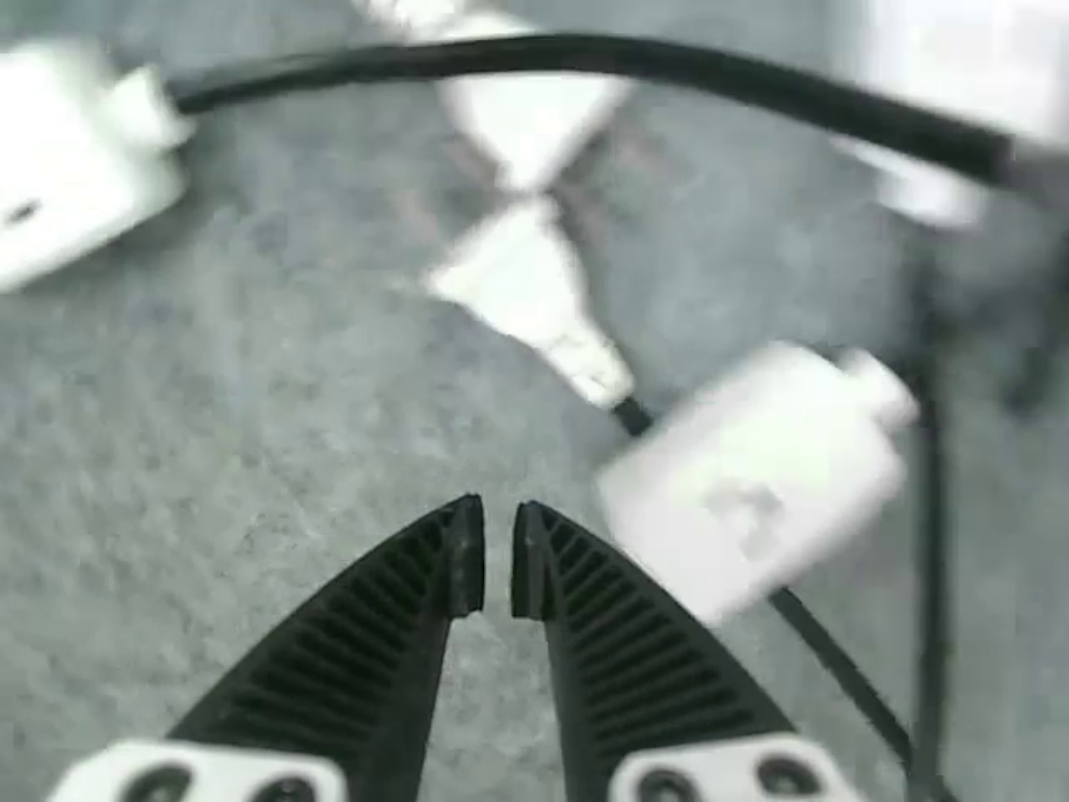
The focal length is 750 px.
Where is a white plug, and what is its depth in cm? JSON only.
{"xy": [87, 134], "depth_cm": 11.5}
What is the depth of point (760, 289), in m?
0.144
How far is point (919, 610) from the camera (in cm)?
17.6
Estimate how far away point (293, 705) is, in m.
0.083
